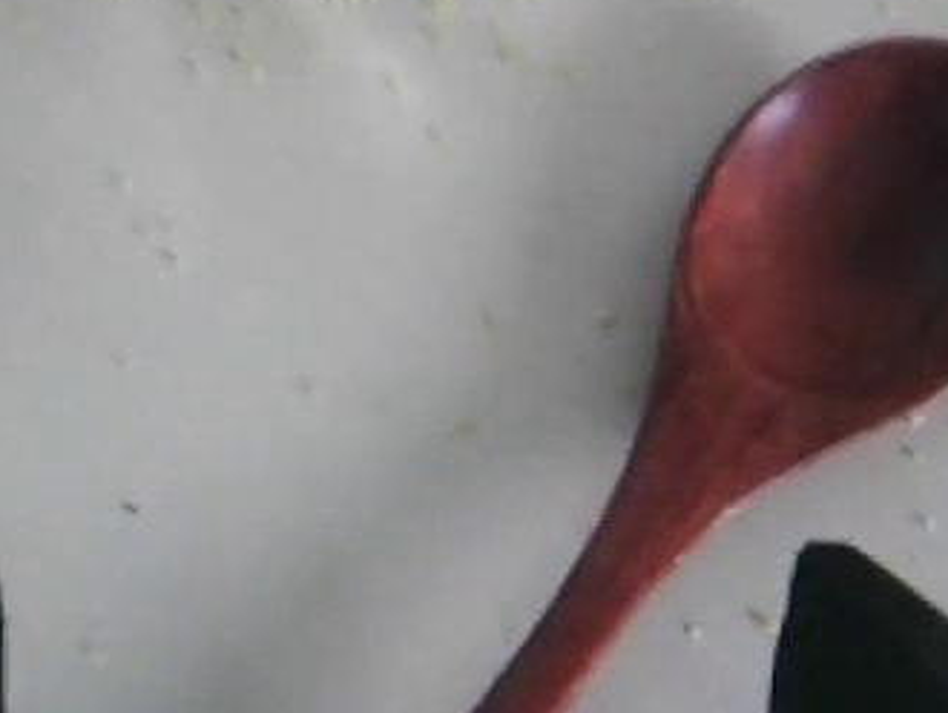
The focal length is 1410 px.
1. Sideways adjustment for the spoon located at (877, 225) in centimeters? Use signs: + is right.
6.5
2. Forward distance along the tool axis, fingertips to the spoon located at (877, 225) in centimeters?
7.8
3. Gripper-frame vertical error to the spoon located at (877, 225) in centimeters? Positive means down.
-1.1
